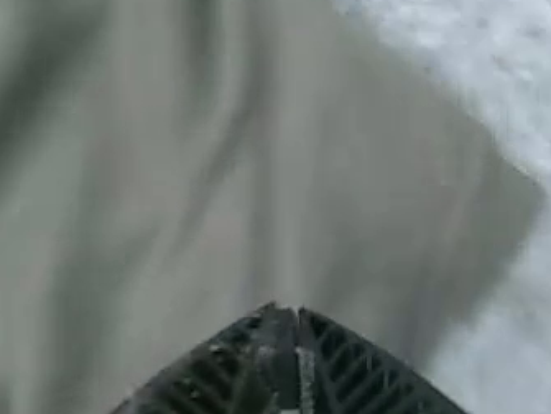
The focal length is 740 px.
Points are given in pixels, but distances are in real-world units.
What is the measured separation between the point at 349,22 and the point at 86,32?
64mm

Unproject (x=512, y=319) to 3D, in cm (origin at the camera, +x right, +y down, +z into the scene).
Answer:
(6.8, 3.2, 20.8)

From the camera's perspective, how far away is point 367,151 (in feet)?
0.643

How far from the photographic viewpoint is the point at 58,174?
0.189 metres

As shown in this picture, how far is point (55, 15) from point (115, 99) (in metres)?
0.023

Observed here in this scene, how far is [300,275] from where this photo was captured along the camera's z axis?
0.650 ft

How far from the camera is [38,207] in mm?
190

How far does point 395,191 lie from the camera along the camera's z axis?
19.8cm

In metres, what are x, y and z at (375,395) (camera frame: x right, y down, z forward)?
(0.015, 0.028, 0.108)

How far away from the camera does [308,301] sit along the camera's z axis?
19.9 cm

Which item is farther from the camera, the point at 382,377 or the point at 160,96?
the point at 160,96

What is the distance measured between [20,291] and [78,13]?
2.71 inches

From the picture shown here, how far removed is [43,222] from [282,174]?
60mm

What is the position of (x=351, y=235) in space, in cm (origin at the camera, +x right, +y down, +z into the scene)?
(2.0, 0.8, 19.8)

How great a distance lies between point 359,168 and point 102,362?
0.083 metres

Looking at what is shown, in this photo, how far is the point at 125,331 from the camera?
195mm

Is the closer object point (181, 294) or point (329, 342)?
point (329, 342)

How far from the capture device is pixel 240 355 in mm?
118

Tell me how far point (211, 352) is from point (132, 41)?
0.096 m

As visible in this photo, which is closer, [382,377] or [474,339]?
[382,377]

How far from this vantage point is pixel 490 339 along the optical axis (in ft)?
0.684
